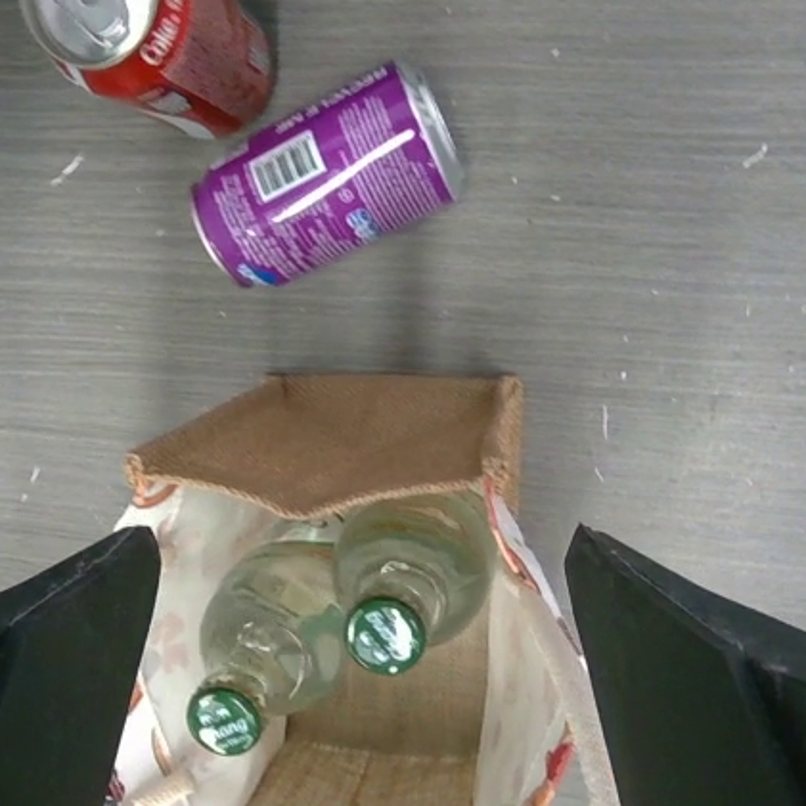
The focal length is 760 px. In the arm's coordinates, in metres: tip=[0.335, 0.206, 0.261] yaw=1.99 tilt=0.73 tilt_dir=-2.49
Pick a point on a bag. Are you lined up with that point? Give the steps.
Bag: pixel (404, 793)
Where the gripper would land if lowered straight down: (438, 447)
Offset right in the image: about -0.024 m
Offset up in the image: about -0.196 m
Image right, in the arm's axes = (cos(yaw), sin(yaw)) = (cos(1.99), sin(1.99)) = (-0.407, 0.913)
Image up, in the arm's axes = (-sin(yaw), cos(yaw)) = (-0.913, -0.407)
Move = offset right * image right + offset up * image up = -0.024 * (-0.407, 0.913) + (-0.196) * (-0.913, -0.407) = (0.189, 0.058) m
Goal = tip + move = (0.335, 0.206) + (0.189, 0.058) = (0.524, 0.264) m
Length of the move = sqrt(0.189^2 + 0.058^2) = 0.198 m
Lined up (within 0.02 m)? 0.198 >= 0.02, so no
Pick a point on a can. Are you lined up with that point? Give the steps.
Can: pixel (357, 165)
Where the gripper would land if lowered straight down: (438, 447)
Offset right in the image: about -0.040 m
Offset up in the image: about 0.110 m
Image right, in the arm's axes = (cos(yaw), sin(yaw)) = (cos(1.99), sin(1.99)) = (-0.407, 0.913)
Image up, in the arm's axes = (-sin(yaw), cos(yaw)) = (-0.913, -0.407)
Move = offset right * image right + offset up * image up = -0.040 * (-0.407, 0.913) + 0.110 * (-0.913, -0.407) = (-0.084, -0.081) m
Goal = tip + move = (0.335, 0.206) + (-0.084, -0.081) = (0.251, 0.125) m
Length of the move = sqrt((-0.084)^2 + (-0.081)^2) = 0.117 m
Lined up (within 0.02 m)? 0.117 >= 0.02, so no
